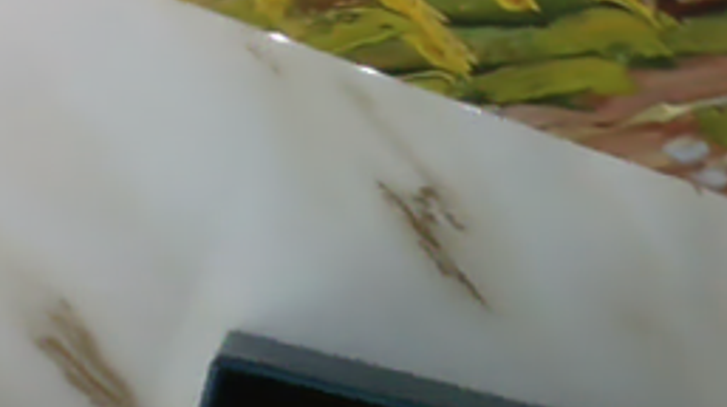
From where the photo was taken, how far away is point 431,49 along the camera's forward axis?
337 millimetres

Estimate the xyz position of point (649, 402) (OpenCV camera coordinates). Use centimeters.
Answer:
(7.5, 5.3, 33.8)

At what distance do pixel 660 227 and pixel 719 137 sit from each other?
29 millimetres

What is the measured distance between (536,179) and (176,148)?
9.5 centimetres

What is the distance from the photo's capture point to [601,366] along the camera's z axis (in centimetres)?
33.7

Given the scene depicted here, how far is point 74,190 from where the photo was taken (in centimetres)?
32.9

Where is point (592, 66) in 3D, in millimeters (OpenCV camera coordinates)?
(60, -36, 340)

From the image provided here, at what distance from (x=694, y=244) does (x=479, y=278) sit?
58mm

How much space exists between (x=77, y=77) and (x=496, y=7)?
111 millimetres

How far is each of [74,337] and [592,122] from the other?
14.7cm

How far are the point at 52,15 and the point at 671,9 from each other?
16.2cm

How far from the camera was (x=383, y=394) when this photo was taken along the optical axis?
0.276m

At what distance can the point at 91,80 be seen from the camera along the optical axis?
33.0 cm

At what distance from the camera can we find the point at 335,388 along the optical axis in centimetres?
27.3

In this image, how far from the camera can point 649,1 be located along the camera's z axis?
342 mm

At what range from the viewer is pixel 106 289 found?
0.328 metres

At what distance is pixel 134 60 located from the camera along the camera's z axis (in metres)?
0.331

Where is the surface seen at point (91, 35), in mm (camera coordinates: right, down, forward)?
(-70, -44, 330)
